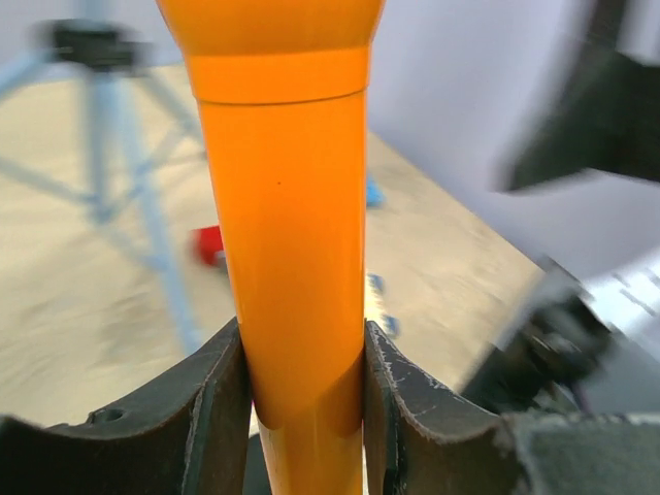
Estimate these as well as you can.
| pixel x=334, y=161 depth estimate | 8.7 cm |
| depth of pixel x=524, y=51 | 67.1 cm |
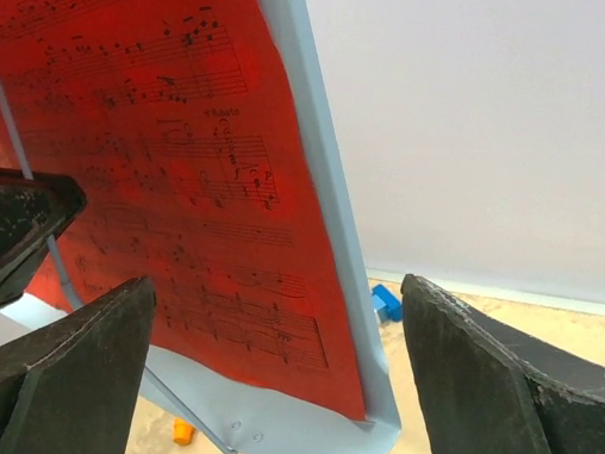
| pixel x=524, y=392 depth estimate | 7.8 cm |
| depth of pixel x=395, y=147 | 76.8 cm |
